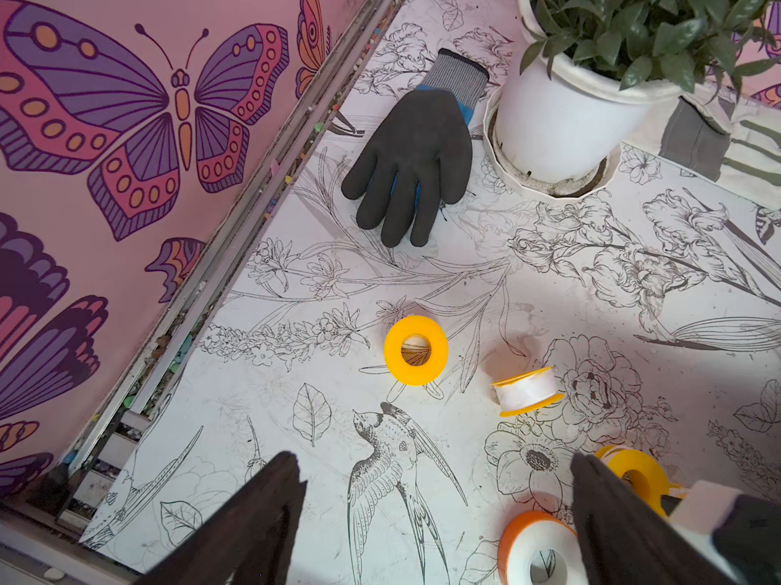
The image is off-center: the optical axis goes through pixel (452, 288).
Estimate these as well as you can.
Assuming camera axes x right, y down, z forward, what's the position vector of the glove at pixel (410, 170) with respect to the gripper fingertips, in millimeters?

(-31, -164, 252)

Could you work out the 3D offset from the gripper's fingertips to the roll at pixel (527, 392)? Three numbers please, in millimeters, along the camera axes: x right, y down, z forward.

(72, 31, 174)

